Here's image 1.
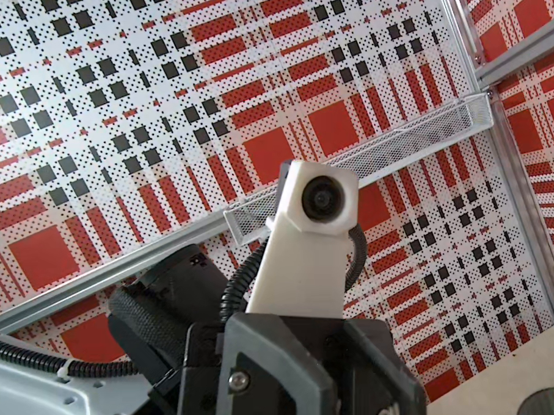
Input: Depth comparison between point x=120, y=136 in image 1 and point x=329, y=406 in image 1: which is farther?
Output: point x=120, y=136 in image 1
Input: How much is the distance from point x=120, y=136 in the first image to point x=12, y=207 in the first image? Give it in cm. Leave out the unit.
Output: 17.6
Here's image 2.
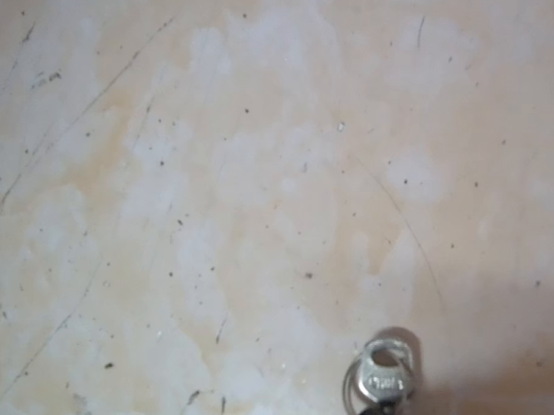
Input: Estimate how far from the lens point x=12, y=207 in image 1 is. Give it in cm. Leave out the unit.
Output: 73.9
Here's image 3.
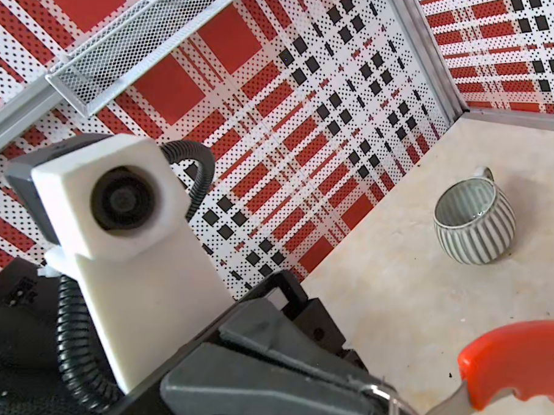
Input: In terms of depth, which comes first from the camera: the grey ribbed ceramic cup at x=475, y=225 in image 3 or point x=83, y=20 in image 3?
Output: grey ribbed ceramic cup at x=475, y=225 in image 3
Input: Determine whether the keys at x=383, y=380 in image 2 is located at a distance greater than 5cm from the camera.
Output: yep
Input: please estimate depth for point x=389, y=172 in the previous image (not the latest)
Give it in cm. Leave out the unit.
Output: 10.7
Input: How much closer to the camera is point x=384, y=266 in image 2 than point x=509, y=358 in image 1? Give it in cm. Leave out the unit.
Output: 53.0
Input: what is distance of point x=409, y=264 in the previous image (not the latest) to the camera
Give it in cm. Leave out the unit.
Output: 10.0
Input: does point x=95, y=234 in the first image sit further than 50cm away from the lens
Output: yep
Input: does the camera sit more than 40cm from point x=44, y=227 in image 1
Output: yep
